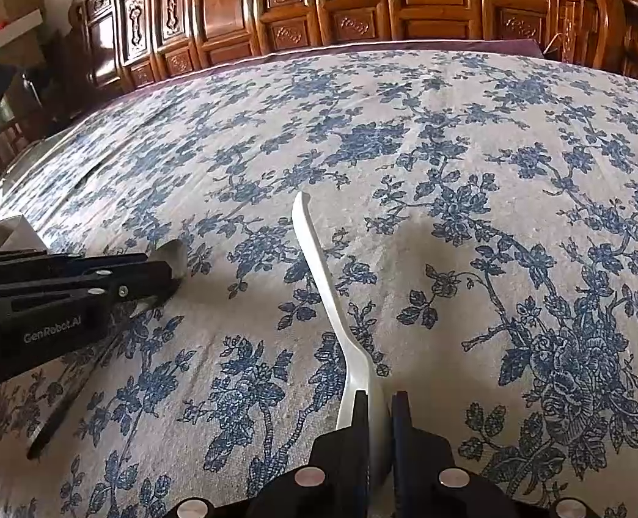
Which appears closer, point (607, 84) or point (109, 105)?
point (607, 84)

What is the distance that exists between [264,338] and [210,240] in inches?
3.39

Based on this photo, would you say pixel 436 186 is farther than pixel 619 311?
Yes

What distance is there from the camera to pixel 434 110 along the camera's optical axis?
0.288 meters

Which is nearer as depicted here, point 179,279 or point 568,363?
point 568,363

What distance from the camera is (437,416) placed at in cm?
11.8

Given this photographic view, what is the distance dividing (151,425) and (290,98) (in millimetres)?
335

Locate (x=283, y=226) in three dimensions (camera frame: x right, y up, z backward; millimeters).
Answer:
(-20, 18, -211)

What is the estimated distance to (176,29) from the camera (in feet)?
3.881

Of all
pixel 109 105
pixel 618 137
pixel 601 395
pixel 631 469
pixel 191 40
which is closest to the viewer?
pixel 631 469

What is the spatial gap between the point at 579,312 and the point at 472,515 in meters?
0.114

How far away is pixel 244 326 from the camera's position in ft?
0.551

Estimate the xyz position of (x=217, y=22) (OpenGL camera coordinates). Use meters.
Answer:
(-0.392, 0.852, -1.124)

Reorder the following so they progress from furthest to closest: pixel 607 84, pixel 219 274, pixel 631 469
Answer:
pixel 607 84, pixel 219 274, pixel 631 469

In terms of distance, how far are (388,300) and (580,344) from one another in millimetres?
84

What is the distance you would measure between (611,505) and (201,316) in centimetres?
19.2

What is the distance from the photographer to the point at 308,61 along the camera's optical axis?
484 millimetres

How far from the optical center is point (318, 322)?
0.160 meters

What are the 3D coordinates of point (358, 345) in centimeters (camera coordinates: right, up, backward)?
(1.5, -3.3, -14.2)

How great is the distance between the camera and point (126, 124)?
0.509 meters

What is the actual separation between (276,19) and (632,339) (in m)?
1.284

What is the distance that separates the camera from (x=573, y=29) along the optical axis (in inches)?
21.05

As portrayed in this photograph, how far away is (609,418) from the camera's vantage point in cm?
9.6
